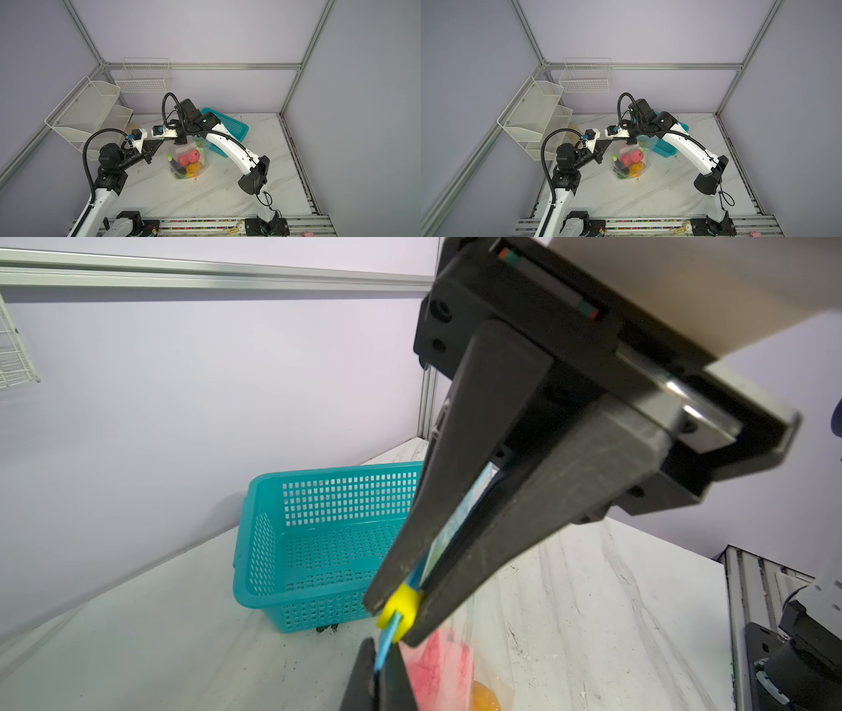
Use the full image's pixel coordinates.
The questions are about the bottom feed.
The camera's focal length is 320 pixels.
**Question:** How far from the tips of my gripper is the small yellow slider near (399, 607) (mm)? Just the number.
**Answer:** 19

